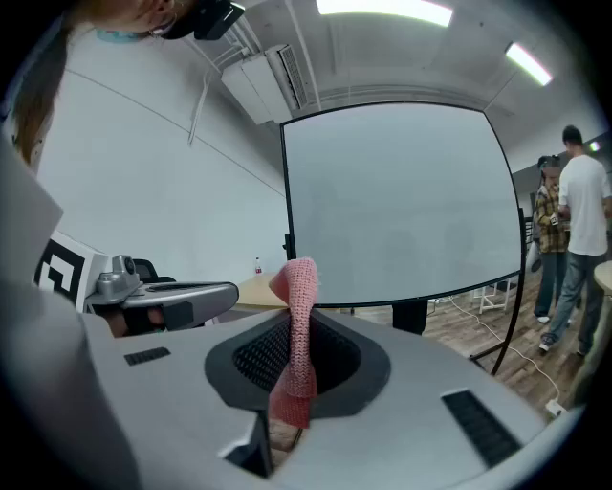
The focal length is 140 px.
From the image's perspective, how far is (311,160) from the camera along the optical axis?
1.893ft

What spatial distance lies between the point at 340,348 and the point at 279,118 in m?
2.301

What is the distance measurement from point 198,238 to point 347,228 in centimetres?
111.3

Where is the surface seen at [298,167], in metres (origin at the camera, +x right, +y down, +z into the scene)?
(-0.032, -0.320, 0.591)

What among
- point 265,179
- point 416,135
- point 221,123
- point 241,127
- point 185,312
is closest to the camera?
point 185,312

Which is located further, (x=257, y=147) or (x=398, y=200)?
(x=257, y=147)

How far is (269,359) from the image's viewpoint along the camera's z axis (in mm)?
70

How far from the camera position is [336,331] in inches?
2.87

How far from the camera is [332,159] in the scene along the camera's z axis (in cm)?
55.4

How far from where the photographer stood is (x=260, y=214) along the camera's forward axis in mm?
1947

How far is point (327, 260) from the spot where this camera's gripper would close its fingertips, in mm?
471

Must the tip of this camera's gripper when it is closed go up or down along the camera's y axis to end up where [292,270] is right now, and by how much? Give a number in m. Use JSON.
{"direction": "up", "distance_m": 0.030}

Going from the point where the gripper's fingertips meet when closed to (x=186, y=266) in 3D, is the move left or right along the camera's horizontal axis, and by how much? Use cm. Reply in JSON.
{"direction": "left", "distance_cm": 85.9}

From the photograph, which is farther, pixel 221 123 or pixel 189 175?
pixel 221 123

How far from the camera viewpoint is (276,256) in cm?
226.3

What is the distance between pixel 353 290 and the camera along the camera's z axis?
0.542m

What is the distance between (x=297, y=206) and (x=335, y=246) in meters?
0.227

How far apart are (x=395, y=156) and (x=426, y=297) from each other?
58.2 centimetres

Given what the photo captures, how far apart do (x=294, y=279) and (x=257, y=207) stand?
1956 millimetres

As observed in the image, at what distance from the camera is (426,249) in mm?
464

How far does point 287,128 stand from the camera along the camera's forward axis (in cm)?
60.3

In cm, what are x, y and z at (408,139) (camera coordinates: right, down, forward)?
(43.8, -43.6, 46.4)

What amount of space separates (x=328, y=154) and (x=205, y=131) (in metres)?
1.349

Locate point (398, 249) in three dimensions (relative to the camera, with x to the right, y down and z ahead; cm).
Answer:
(35.0, 3.1, 49.6)

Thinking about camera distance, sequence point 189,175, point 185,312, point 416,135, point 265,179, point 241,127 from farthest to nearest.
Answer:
point 265,179 → point 241,127 → point 189,175 → point 416,135 → point 185,312

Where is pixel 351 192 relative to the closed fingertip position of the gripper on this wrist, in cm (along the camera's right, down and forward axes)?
(18.5, -24.3, 43.2)
